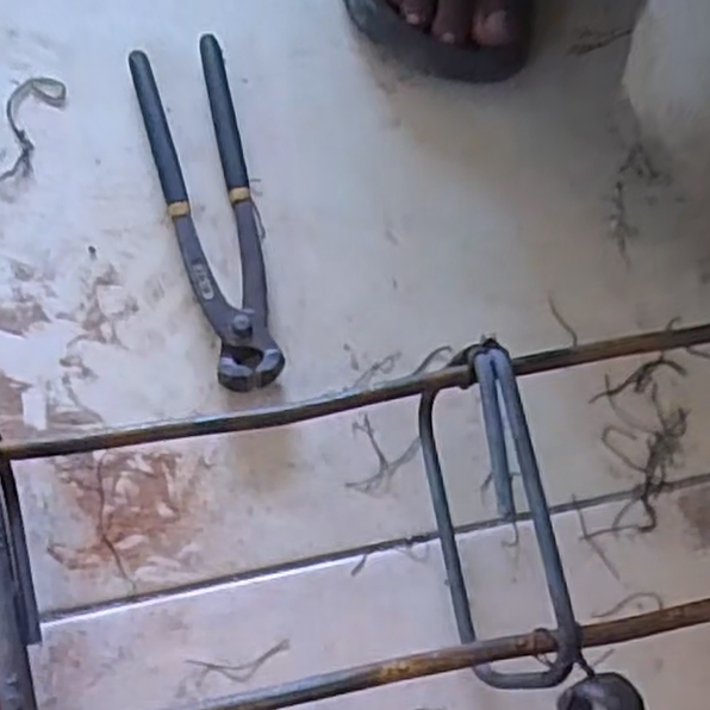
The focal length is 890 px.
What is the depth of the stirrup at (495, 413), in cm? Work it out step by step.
Opposite edges: (456, 356), (540, 689)
Actual span ≈ 15.1 cm
Span in pixels = √((540 - 456)² + (689 - 356)²) = 343 px
Depth = focal length · actual span / span in pixels = 890 · 15.1 / 343 = 39.2 cm
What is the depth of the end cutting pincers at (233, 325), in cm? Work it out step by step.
Opposite edges: (201, 35), (280, 373)
Actual span ≈ 19.2 cm
Span in pixels = √((280 - 201)² + (373 - 35)²) = 347 px
Depth = focal length · actual span / span in pixels = 890 · 19.2 / 347 = 49.2 cm
